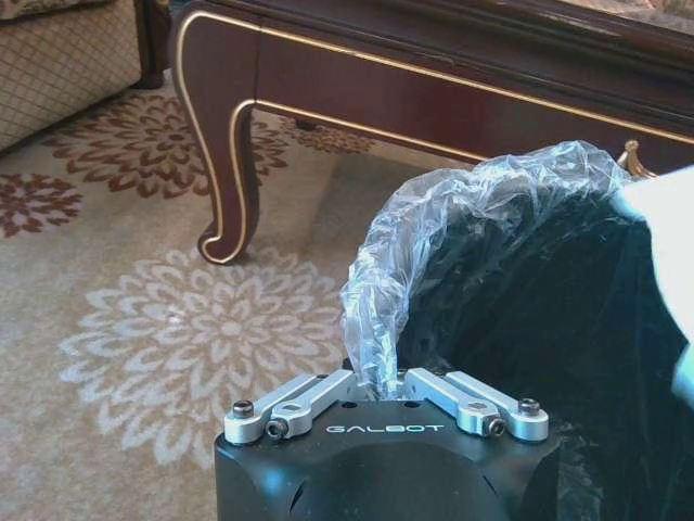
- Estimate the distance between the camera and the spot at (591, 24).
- 45.9cm
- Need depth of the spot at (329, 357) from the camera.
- 67.9cm
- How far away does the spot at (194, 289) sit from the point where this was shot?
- 73.3cm
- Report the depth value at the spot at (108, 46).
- 106.5cm
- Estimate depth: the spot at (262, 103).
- 59.5cm
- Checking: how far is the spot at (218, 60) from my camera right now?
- 56.9cm
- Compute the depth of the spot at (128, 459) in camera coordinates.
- 50.1cm
